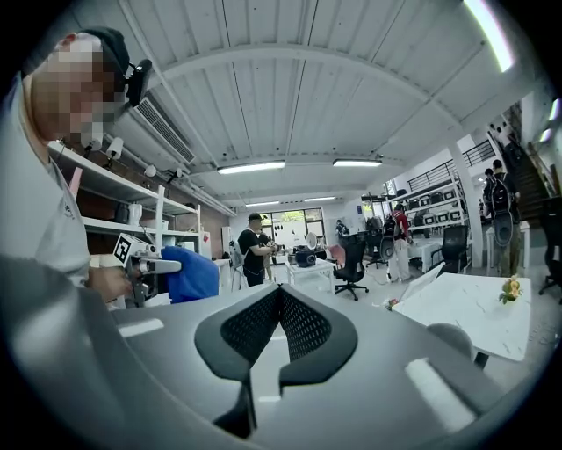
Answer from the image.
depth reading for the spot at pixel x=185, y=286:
22 centimetres
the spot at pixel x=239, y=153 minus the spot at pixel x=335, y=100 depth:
100 centimetres
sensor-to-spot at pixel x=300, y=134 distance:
205 centimetres
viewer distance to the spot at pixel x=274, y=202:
474 centimetres
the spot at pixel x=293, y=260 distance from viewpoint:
204 centimetres
